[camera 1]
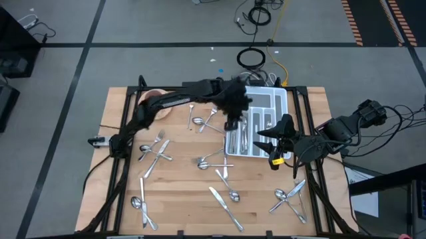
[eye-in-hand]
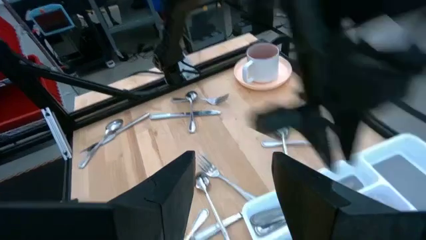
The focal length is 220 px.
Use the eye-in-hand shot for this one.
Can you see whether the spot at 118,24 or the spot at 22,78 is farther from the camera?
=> The spot at 118,24.
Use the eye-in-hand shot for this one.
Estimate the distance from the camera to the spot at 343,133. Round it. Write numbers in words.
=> Twenty-five centimetres.
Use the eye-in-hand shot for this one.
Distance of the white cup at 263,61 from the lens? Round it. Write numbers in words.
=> Sixty-two centimetres.
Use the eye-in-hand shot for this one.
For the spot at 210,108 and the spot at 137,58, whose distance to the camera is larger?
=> The spot at 137,58.
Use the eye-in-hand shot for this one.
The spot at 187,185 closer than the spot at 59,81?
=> Yes.
